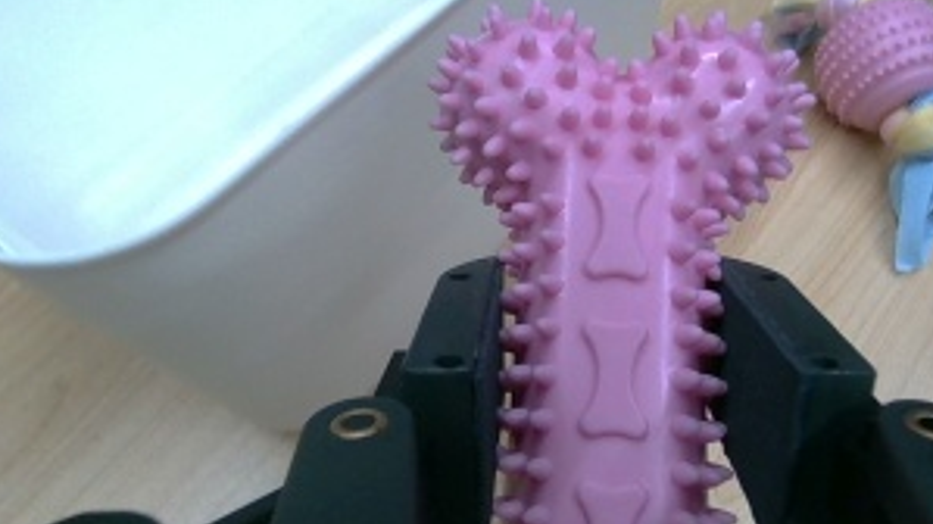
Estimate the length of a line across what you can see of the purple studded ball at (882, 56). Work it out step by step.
Actual span ≈ 4.6 cm
Endpoints: (855, 11), (910, 102)
Span in the image = √((910 - 855)² + (102 - 11)²) = 106 px
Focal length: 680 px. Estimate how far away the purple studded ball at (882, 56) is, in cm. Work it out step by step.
Distance = focal length × actual span / span in the image = 680 × 4.6 / 106 = 29.5 cm
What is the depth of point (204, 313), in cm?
15.2
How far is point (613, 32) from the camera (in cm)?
24.3
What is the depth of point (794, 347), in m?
0.074
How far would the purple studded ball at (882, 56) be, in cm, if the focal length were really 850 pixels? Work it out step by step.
Distance = focal length × actual span / span in the image = 850 × 4.6 / 106 = 36.9 cm
